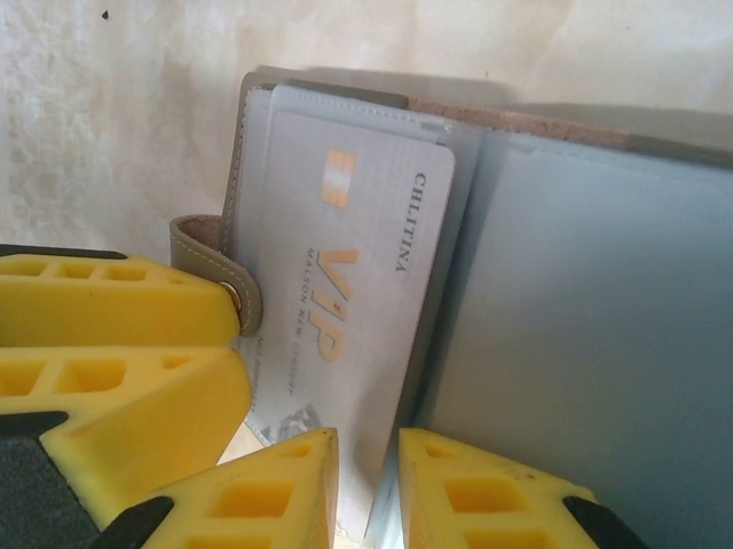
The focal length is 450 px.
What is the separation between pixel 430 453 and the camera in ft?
0.261

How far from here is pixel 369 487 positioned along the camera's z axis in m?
0.096

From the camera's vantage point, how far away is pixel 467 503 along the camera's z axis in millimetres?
72

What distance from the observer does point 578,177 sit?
0.211ft

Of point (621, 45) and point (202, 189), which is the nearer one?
point (621, 45)

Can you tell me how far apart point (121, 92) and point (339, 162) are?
14.4cm

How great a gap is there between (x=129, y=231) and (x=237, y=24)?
10.8cm

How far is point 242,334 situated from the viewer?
12.3 cm

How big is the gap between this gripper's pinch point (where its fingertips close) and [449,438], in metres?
0.018

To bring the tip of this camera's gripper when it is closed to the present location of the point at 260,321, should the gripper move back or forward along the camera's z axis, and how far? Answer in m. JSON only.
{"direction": "forward", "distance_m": 0.028}

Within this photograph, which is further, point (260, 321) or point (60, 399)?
point (260, 321)

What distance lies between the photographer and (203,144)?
0.486 ft

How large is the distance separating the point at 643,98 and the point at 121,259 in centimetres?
12.7

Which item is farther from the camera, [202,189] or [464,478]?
[202,189]

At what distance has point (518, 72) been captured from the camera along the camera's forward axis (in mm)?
78

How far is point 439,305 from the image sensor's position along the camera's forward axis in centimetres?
8.2

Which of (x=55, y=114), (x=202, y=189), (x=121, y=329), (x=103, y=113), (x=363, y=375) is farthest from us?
(x=55, y=114)

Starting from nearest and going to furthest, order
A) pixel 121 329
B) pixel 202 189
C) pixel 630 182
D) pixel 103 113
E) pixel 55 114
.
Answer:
pixel 630 182, pixel 121 329, pixel 202 189, pixel 103 113, pixel 55 114

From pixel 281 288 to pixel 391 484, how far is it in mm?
52

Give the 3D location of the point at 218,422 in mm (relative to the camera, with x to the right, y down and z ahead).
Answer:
(-30, 29, 92)

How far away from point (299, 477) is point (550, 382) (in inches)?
1.65

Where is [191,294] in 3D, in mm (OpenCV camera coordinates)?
(-45, 4, 116)

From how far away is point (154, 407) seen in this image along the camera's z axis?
0.077 m

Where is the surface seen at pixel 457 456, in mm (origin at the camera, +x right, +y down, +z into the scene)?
(15, 30, 76)

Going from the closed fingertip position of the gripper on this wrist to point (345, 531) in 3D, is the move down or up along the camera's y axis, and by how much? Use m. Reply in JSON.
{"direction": "down", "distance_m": 0.024}

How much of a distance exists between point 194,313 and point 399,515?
0.070m

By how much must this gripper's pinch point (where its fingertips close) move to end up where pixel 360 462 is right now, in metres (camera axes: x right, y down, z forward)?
(-0.002, 0.004, 0.004)
